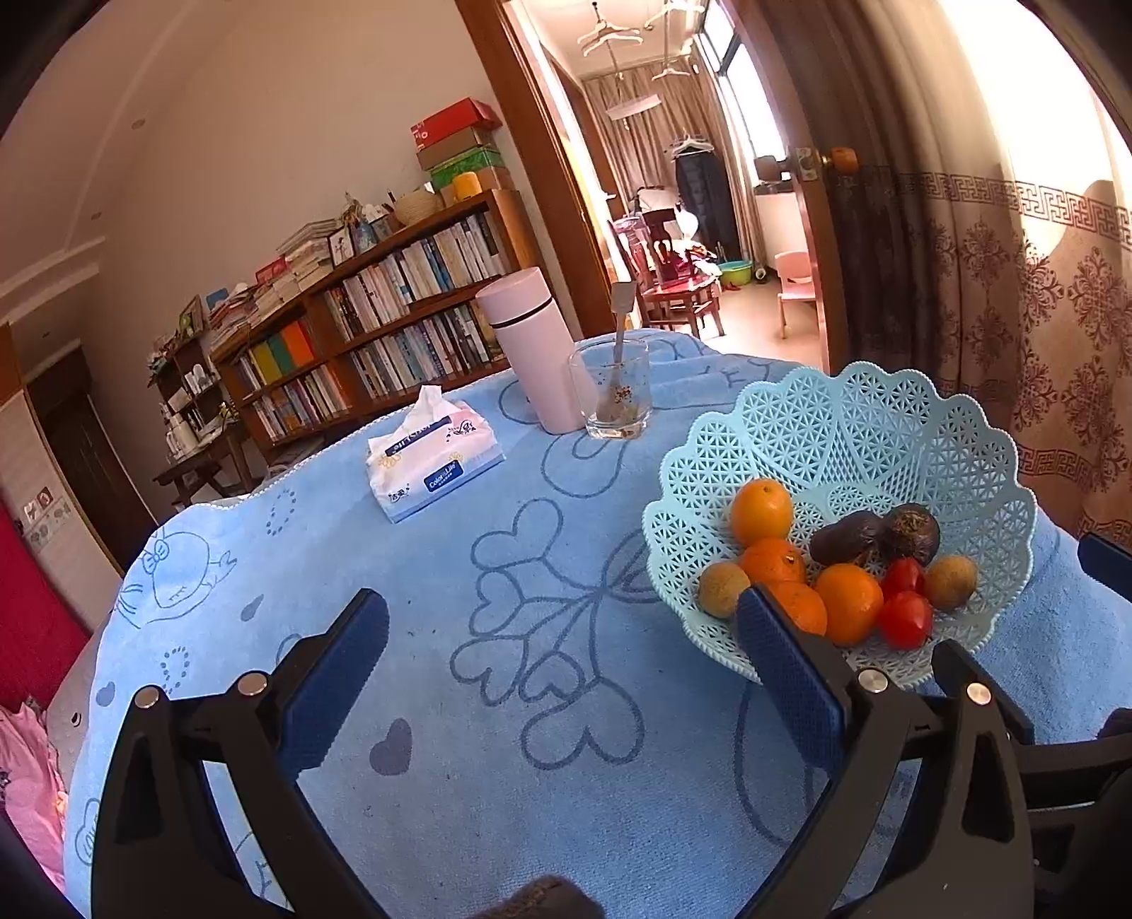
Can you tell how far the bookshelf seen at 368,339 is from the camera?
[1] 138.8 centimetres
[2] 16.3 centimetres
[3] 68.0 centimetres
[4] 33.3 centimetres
1
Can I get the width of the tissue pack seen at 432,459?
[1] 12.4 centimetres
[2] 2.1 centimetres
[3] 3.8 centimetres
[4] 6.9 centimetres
1
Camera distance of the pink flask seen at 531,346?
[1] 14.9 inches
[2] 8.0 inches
1
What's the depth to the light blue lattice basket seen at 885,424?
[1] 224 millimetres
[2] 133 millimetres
1
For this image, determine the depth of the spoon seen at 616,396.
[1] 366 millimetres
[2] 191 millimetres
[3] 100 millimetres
1
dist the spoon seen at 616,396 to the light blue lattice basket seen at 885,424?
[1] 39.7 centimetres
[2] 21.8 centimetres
2
